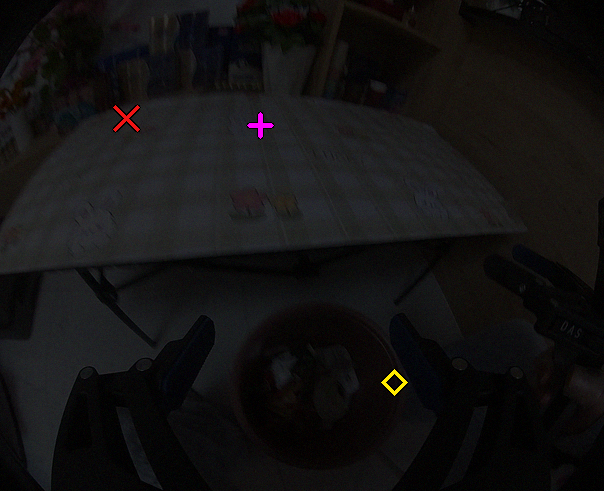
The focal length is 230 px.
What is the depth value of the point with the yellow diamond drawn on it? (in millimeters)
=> 309 millimeters
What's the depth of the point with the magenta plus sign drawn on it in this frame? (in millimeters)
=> 388 millimeters
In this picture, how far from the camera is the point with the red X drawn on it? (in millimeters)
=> 381 millimeters
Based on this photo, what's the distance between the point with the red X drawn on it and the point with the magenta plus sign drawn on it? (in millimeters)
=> 364 millimeters
